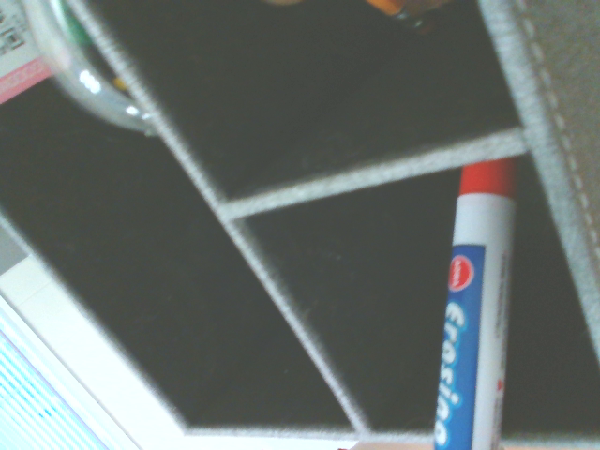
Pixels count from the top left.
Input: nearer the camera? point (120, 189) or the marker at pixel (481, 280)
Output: Looks like the marker at pixel (481, 280).
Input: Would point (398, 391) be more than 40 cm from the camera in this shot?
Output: no
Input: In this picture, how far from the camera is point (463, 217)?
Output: Close to 12.4 cm.
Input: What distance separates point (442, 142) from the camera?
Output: Its depth is about 10.0 cm.
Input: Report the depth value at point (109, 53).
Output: About 11.0 cm.
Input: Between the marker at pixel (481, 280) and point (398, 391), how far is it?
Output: Just about 6.4 cm.
